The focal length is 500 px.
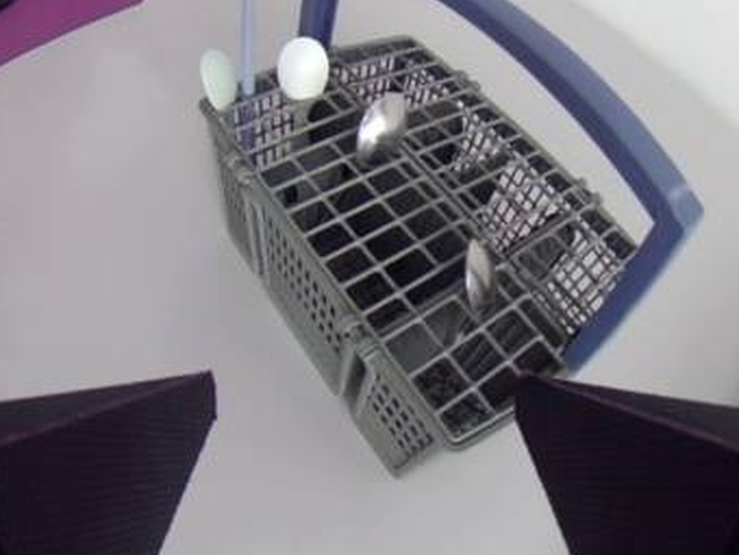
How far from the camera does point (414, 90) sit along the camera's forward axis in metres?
0.266

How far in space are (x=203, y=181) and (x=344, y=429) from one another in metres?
0.216

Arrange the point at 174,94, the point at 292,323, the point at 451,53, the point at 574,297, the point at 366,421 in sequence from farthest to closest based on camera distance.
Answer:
1. the point at 451,53
2. the point at 174,94
3. the point at 292,323
4. the point at 366,421
5. the point at 574,297

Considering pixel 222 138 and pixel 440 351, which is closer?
pixel 440 351

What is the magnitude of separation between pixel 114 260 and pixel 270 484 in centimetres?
19.1

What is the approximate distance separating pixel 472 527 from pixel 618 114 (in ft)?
0.778

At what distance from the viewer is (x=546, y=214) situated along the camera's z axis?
0.235 metres

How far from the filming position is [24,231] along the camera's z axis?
1.058 ft

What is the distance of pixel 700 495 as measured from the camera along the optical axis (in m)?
0.046

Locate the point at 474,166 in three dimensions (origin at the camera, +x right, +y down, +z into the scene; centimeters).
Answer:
(5.3, -5.6, 24.1)

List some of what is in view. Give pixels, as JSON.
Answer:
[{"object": "pale blue utensil", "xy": [246, 48]}]

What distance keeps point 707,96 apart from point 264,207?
0.662 meters

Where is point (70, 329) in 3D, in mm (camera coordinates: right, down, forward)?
(-202, 37, 291)

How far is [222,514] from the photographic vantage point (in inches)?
9.83

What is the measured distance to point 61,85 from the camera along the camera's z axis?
16.16 inches

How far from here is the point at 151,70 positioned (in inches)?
16.99

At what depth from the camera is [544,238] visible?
221mm

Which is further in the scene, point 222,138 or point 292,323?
point 292,323
